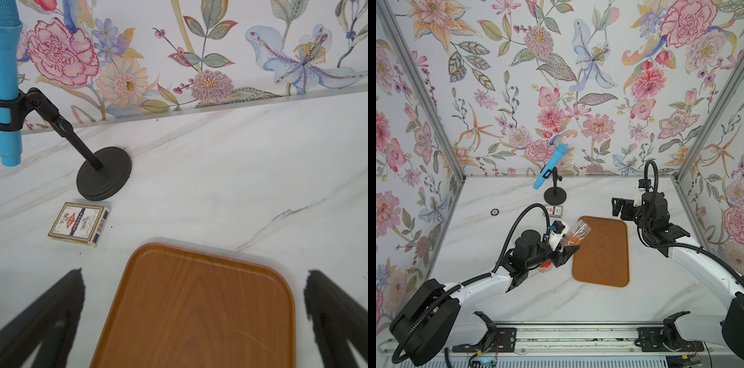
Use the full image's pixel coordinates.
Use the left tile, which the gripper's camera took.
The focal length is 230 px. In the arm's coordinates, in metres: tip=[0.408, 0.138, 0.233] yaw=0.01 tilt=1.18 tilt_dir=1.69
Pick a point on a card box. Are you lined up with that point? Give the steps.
Card box: at (79, 224)
Going straight down, the gripper lands at: (243, 335)
Gap right in the image ≈ -0.253 m
Gap up in the image ≈ 0.142 m
Image right, in the arm's axes = (cos(yaw), sin(yaw)) = (cos(0.01), sin(0.01)) = (1.000, 0.010)
Image up, in the arm's axes = (-sin(yaw), cos(yaw)) = (-0.010, 1.000)
Move = gap right × image right + gap up × image up = -0.253 × (1.000, 0.010) + 0.142 × (-0.010, 1.000) = (-0.254, 0.139) m
Target = tip + move = (0.408, 0.138) + (-0.254, 0.139) = (0.154, 0.277) m
Length of the move = √((-0.254)² + 0.139²) = 0.290 m
Lined up (within 0.02 m)? 0.290 ≥ 0.02, so no
